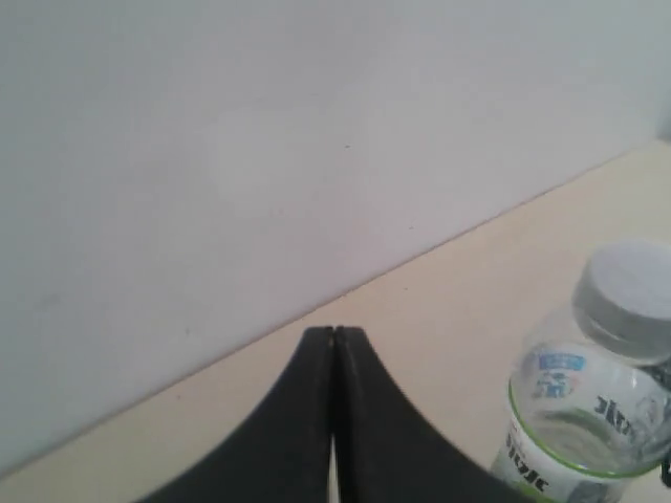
* **range to point 300,173:** 40.6 cm.
* **distance between point 231,279 and point 139,20:** 20.6 cm.
* **depth of point 99,416:** 39.9 cm.
* **which farther point 257,18 or point 231,279:** Point 231,279.
* **camera range to point 196,78:** 31.6 cm.
